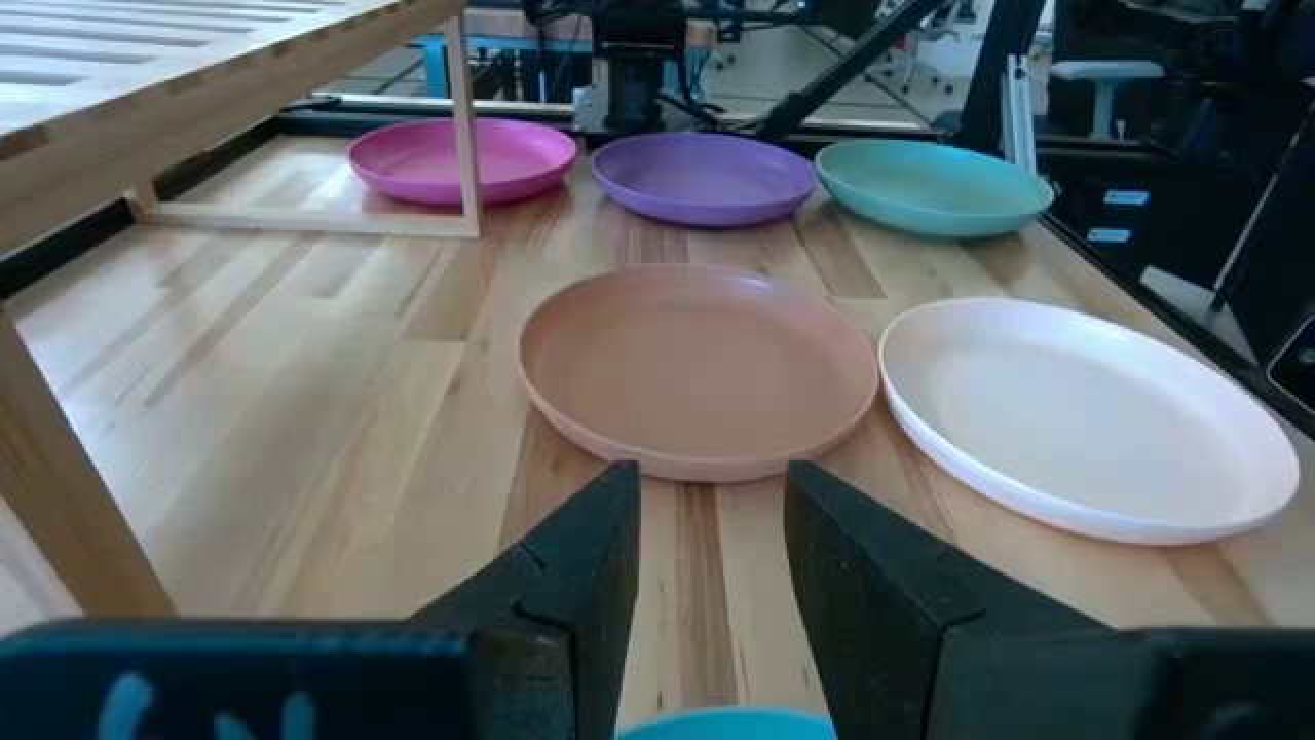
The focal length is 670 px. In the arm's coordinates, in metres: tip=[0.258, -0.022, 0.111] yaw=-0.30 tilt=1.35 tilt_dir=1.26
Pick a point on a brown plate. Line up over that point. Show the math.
Brown plate: pixel (701, 373)
Where the gripper would land: below the picture
Error right in the picture: about 0.014 m
Error up in the picture: about 0.228 m
Picture right, in the arm's axes = (cos(yaw), sin(yaw)) = (cos(-0.30), sin(-0.30)) = (0.955, -0.296)
Picture up, in the arm's axes = (-sin(yaw), cos(yaw)) = (0.296, 0.955)
Move = error right * picture right + error up * picture up = 0.014 * (0.955, -0.296) + 0.228 * (0.296, 0.955) = (0.081, 0.214) m
Goal = tip + move = (0.258, -0.022) + (0.081, 0.214) = (0.339, 0.192) m
Distance to move = sqrt(0.081^2 + 0.214^2) = 0.229 m
Lined up before moving (within 0.02 m)? 0.229 >= 0.02, so no
